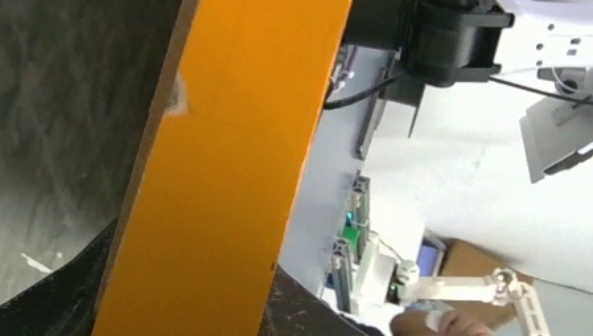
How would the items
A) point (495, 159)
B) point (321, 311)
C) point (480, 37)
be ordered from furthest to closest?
point (495, 159) > point (480, 37) > point (321, 311)

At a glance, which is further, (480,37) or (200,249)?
(480,37)

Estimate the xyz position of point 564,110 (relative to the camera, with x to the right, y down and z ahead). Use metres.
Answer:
(0.396, -0.086, 0.923)

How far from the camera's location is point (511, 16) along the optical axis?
524 mm

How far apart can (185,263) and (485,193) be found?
6.854ft

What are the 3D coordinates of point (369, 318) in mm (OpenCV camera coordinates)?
(146, 313, 1229)

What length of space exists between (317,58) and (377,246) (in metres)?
1.16

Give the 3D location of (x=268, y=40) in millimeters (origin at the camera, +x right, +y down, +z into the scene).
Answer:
(-4, -16, 73)

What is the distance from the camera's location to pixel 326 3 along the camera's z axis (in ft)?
0.25

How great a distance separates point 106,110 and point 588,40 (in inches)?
18.04

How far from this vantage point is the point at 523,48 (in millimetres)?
543

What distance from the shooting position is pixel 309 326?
83 millimetres

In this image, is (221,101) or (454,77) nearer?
(221,101)

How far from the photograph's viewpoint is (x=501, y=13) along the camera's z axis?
521 millimetres

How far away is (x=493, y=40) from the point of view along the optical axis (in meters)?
0.53

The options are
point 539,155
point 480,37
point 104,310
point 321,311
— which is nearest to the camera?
point 104,310

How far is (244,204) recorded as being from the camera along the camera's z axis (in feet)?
0.23

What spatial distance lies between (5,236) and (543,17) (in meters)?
0.48

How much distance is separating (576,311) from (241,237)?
302.5cm

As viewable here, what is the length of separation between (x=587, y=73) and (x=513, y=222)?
1507mm

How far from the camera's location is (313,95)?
0.07 meters

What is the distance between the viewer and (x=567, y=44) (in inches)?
21.39

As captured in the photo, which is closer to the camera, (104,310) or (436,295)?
(104,310)
